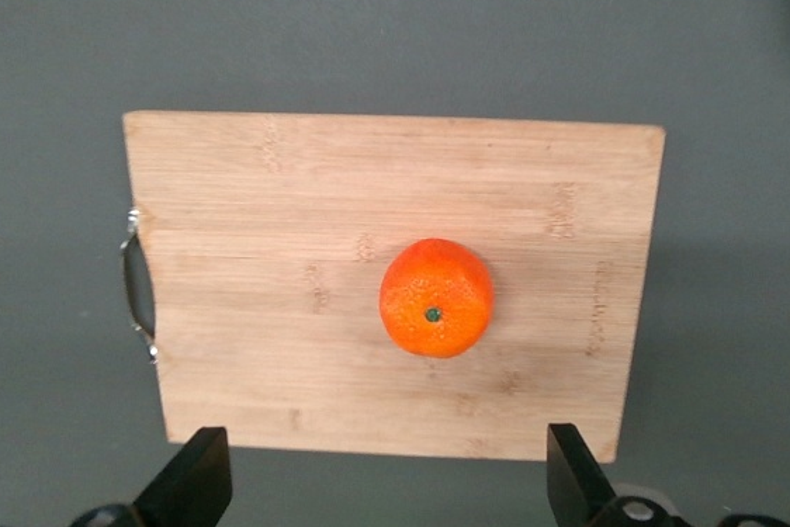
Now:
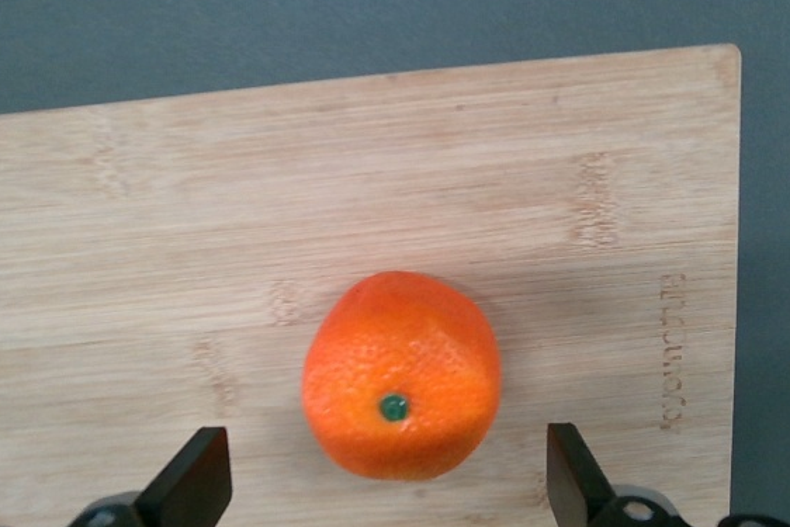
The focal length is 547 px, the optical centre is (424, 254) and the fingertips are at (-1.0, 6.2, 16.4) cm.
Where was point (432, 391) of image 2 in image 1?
[454, 308]
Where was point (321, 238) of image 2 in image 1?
[394, 212]
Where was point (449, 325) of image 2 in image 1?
[468, 274]
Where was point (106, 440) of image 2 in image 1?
[243, 318]
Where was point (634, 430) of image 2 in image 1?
[569, 353]
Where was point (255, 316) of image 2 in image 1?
[346, 254]
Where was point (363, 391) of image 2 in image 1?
[418, 303]
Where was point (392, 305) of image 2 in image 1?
[439, 259]
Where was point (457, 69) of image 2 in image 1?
[492, 121]
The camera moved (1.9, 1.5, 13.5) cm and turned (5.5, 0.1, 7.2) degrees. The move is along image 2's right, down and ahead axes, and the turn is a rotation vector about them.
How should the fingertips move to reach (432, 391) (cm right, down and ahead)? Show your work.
Match in image 1: (454, 308)
Lens distortion: small
With the camera's turn undone = (454, 308) rotated by (-5.5, -0.1, -7.2) degrees = (463, 357)
Shift in y = 357 - 391 = -34 px
Pixels from centre = 357 - 254 = 103 px
Depth = (focal length * move down - pixels from centre * move ahead) / shift = (547 * 1.5 - 103 * 13.5) / (-34) = (820.5 - 1390.5) / (-34) = -570 / (-34) = 16.8 cm
Right of the camera = (x - centre x) * depth / focal length = (432 - 424) * 16.8 / 547 = 0.2 cm
Down from the camera = (y - centre y) * depth / focal length = (391 - 254) * 16.8 / 547 = 4.2 cm
From the fingertips = (right, down, depth) - fingertips = (0.2, 4.2, 16.8) - (-1.0, 6.2, 16.4) = (1.2, -2.0, 0.4) cm
Between the fingers? no
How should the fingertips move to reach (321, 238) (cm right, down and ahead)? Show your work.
Match in image 1: (394, 212)
Lens distortion: small
With the camera's turn undone = (394, 212) rotated by (-5.5, -0.1, -7.2) degrees = (391, 269)
Shift in x = 391 - 321 = 70 px
Pixels from centre = 391 - 424 = -33 px
Depth = (focal length * move right - pixels from centre * move ahead) / shift = (547 * 1.9 - (-33) * 13.5) / 70 = (1039.3 - (-445.5)) / 70 = 1484.8 / 70 = 21.2 cm
Right of the camera = (x - centre x) * depth / focal length = (321 - 424) * 21.2 / 547 = -4.0 cm
Down from the camera = (y - centre y) * depth / focal length = (238 - 254) * 21.2 / 547 = -0.6 cm
From the fingertips = (right, down, depth) - fingertips = (-4.0, -0.6, 21.2) - (-1.0, 6.2, 16.4) = (-3.0, -6.8, 4.8) cm
Between the fingers? no
